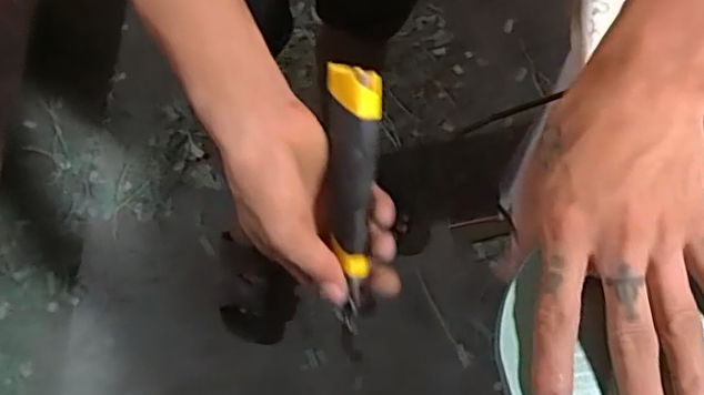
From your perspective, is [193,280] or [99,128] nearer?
[193,280]

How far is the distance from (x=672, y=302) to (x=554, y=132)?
95mm

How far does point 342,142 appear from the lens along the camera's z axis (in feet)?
1.25

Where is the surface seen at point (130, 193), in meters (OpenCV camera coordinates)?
(-0.458, -0.008, 1.290)

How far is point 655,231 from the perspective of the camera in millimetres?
283

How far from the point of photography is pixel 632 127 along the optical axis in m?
0.28

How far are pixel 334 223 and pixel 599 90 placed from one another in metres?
0.18

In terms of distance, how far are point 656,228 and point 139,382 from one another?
105.4 centimetres

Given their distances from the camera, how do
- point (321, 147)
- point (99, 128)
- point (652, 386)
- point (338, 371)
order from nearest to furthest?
point (652, 386) → point (321, 147) → point (338, 371) → point (99, 128)

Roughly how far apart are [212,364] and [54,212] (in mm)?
482

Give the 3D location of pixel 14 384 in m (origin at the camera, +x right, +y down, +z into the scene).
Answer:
(-0.636, 0.353, 1.178)

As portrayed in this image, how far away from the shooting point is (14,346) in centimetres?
120.9

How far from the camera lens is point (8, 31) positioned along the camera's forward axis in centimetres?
132.3

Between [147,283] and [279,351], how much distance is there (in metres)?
0.30

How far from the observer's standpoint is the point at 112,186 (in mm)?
1303

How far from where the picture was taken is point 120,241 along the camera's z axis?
49.57 inches

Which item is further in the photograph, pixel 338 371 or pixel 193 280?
pixel 193 280

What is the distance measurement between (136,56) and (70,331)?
60.9cm

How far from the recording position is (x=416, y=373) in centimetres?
110.8

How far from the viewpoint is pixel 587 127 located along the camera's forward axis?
0.29 meters

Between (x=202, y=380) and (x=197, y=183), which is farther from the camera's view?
(x=197, y=183)

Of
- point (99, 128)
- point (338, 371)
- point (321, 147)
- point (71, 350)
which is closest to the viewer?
point (321, 147)

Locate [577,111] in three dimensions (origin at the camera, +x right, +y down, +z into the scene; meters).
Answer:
(0.108, -0.041, 0.298)
